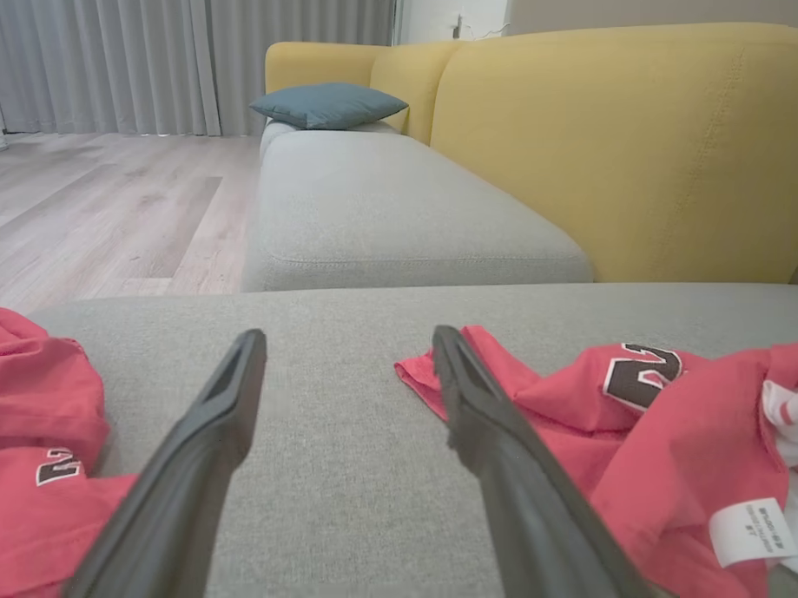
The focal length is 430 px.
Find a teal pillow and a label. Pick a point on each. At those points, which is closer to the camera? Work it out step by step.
Teal pillow: at (321, 106), depth ≈ 159.6 cm
Label: at (749, 531), depth ≈ 18.4 cm
Compare the depths: 18.4 < 159.6
Closer to the camera: label
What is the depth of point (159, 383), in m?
0.311
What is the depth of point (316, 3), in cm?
318.5
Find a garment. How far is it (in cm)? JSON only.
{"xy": [680, 434], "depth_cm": 21.1}
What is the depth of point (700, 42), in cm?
57.5
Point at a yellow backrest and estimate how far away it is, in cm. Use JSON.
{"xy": [669, 134], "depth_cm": 59.4}
